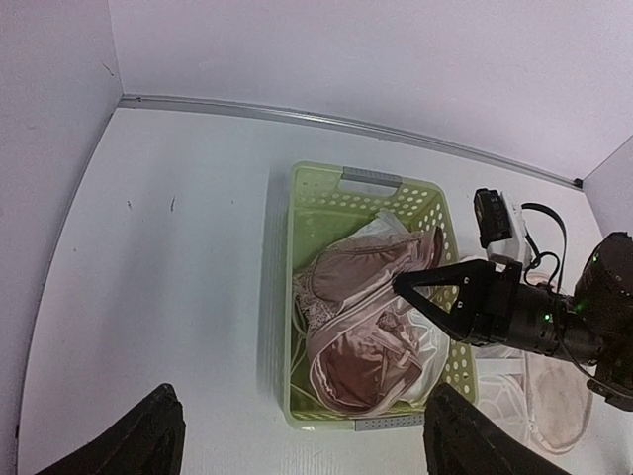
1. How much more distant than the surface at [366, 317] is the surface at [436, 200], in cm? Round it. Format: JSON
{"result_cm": 12}
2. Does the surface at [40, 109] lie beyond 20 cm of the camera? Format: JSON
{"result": true}
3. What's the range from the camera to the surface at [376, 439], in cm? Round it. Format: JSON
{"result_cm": 34}
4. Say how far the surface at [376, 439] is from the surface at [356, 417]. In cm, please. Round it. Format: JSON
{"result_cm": 8}
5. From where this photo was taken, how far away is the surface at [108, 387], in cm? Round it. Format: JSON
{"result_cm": 30}
